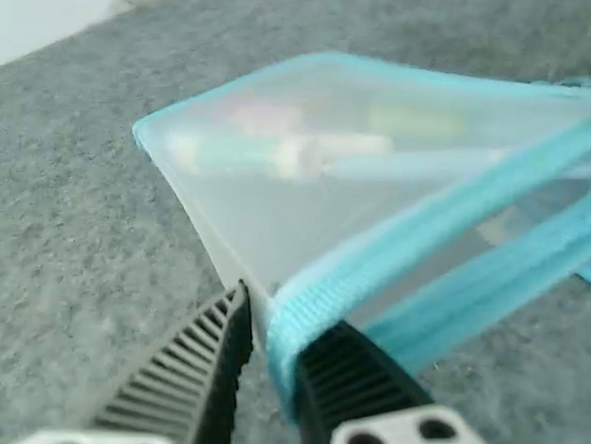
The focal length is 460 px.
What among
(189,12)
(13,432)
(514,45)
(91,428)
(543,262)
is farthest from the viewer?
(189,12)

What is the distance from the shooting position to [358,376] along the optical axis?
88mm

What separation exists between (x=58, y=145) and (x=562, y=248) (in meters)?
0.28

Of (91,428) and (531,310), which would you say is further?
(531,310)

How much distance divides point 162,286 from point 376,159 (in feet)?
0.38

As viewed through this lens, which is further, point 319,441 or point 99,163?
point 99,163

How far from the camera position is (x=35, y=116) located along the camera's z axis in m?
0.31

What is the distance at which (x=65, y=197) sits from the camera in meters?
0.26

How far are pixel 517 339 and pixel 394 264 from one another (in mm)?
88

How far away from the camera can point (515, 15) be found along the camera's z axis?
27.7 centimetres

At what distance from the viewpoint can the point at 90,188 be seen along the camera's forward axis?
10.24 inches

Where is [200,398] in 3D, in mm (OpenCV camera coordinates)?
(-17, 31, 83)

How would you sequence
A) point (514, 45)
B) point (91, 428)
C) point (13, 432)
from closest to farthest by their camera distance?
point (91, 428) < point (13, 432) < point (514, 45)

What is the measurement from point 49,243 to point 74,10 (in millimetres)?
222

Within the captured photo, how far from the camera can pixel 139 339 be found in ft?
0.66

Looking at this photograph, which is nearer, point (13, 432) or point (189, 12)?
point (13, 432)

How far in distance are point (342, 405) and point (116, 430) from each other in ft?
0.12

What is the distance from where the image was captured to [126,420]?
77mm

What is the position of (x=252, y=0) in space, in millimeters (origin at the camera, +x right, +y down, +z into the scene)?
(-33, -169, 351)

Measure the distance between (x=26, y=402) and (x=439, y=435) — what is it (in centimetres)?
18.9

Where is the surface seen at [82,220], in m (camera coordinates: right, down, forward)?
(-0.114, -0.001, 0.248)

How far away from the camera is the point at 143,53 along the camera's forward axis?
330 mm

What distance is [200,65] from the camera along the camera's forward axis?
311 millimetres
